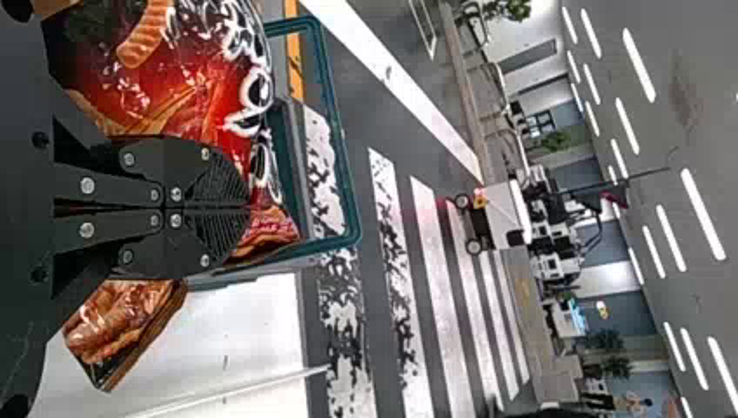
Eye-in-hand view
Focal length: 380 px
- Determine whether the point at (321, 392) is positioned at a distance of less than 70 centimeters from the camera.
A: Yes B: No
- B
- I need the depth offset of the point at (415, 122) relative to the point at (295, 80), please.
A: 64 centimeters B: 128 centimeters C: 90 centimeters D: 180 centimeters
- D
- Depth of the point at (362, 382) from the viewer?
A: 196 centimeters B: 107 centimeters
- A
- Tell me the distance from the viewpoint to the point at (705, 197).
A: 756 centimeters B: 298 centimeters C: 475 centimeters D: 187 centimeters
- C
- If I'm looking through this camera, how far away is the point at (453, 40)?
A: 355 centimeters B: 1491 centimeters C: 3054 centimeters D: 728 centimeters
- D
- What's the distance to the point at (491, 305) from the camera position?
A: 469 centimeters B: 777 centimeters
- A
